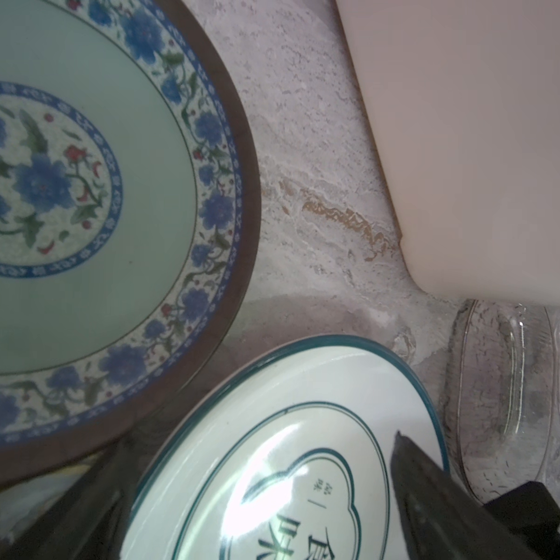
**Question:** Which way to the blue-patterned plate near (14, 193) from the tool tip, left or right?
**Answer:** Pretty sure it's left.

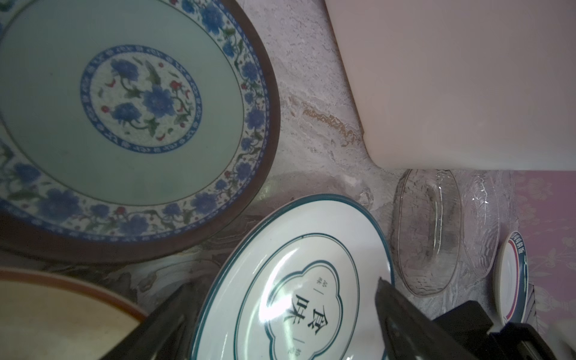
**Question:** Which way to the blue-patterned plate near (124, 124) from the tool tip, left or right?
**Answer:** Pretty sure it's left.

